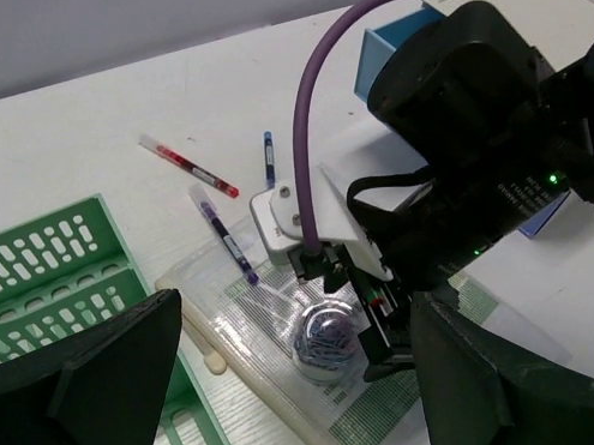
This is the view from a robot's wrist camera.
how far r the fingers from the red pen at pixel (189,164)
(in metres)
0.418

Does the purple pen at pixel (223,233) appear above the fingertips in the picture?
yes

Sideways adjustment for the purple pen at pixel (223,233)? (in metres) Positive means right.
-0.084

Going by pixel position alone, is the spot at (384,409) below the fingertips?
yes

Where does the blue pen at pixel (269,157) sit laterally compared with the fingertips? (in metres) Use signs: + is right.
-0.044

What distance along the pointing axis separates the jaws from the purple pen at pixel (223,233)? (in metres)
0.232

